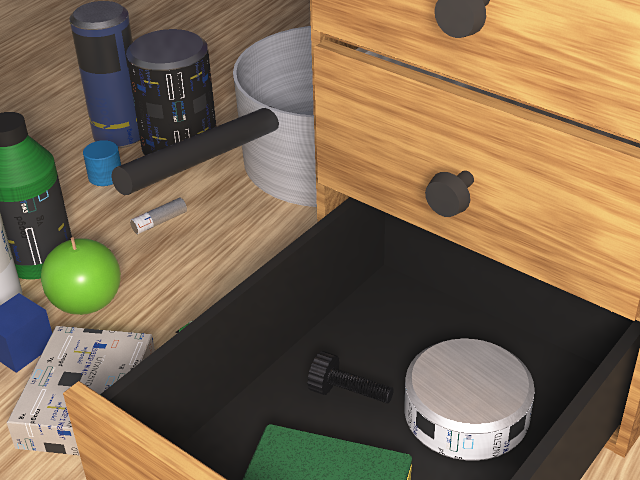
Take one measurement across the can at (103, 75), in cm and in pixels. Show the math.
True span ≈ 4.4 cm
Edge pixels: (81, 79), (128, 71)
Span in pixels = √((128 − 81)² + (79 − 71)²) = 48 px
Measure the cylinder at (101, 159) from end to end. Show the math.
True span ≈ 4.2 cm
Edge pixels: (98, 141), (106, 185)
Span in pixels = √((106 − 98)² + (185 − 141)²) = 45 px
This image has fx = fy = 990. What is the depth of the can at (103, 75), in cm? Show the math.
Distance = focal length × true span ÷ span in pixels = 990 × 4.4 ÷ 48 = 90.8 cm
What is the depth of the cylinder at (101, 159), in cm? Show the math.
Distance = focal length × true span ÷ span in pixels = 990 × 4.2 ÷ 45 = 92.4 cm
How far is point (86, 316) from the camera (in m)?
0.780
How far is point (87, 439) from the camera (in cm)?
57.4
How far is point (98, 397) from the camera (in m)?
0.556
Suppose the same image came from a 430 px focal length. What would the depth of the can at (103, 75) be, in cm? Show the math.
Distance = focal length × true span ÷ span in pixels = 430 × 4.4 ÷ 48 = 39.4 cm
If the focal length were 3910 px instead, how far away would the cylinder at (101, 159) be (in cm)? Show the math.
Distance = focal length × true span ÷ span in pixels = 3910 × 4.2 ÷ 45 = 364.9 cm
